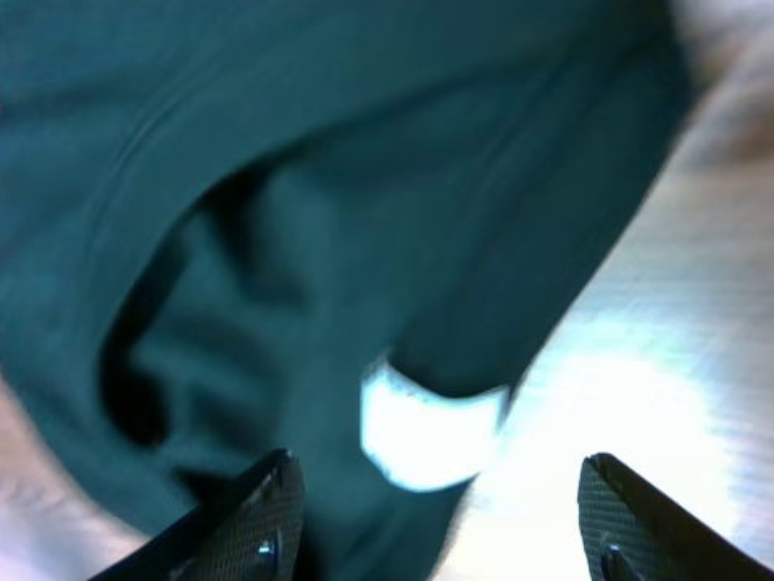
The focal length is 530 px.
Which way is the black garment at (308, 184) from the gripper, left or right? -> Left
How far ahead of your fingertips is the black garment at (308, 184), counting only the way the gripper faces? -> Approx. 0.09 m
Should the arm shift up or down, in the image from its camera, to be aimed at the black garment at (308, 184)? -> Up
